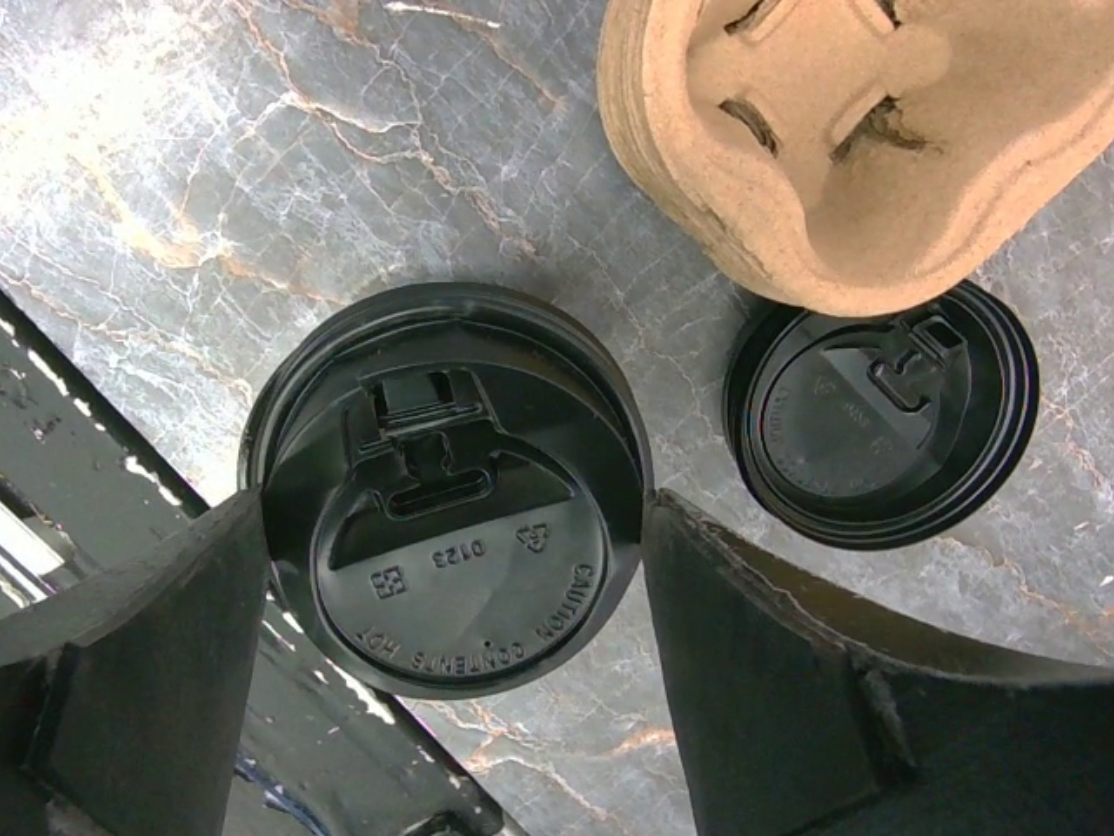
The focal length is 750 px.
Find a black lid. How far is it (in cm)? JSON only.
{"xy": [881, 408], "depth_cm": 24.7}
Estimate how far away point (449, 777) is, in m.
0.319
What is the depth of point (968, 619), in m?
0.314
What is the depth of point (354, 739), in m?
0.306
